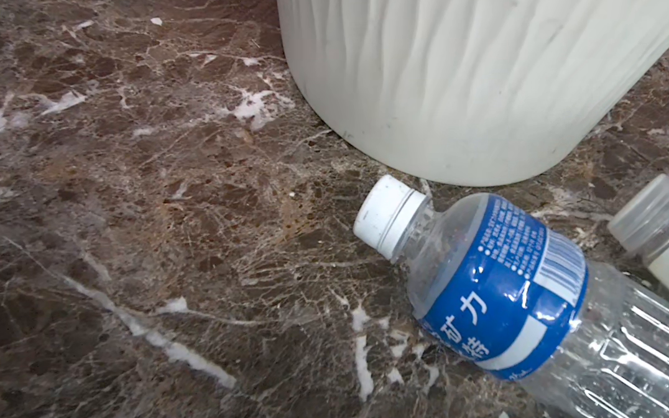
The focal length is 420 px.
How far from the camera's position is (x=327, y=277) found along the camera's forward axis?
20.5cm

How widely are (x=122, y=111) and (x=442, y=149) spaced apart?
169 millimetres

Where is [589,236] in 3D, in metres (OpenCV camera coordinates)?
(0.150, 0.015, 0.223)

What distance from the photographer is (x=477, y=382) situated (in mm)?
182

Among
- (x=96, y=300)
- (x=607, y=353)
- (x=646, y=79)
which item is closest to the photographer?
(x=607, y=353)

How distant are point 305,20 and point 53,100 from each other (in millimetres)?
139

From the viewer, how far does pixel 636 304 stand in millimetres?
139

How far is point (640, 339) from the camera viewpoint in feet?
0.434

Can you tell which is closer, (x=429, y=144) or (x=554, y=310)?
(x=554, y=310)

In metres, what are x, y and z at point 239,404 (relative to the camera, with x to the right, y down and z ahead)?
(-0.036, 0.074, 0.178)

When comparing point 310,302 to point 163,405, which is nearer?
point 163,405

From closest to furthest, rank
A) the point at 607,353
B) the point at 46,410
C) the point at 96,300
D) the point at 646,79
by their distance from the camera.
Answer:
the point at 607,353 < the point at 46,410 < the point at 96,300 < the point at 646,79

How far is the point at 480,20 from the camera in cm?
14.3

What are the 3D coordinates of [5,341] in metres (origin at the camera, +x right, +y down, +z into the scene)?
(-0.123, 0.049, 0.189)

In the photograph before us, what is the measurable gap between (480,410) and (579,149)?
175mm

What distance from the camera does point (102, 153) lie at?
0.234 metres

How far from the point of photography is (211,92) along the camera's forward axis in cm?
25.8

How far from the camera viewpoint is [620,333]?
0.435 feet

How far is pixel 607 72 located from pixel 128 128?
232mm

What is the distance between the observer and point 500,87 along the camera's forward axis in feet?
0.541

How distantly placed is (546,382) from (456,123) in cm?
11.1

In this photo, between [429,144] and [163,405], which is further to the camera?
[429,144]
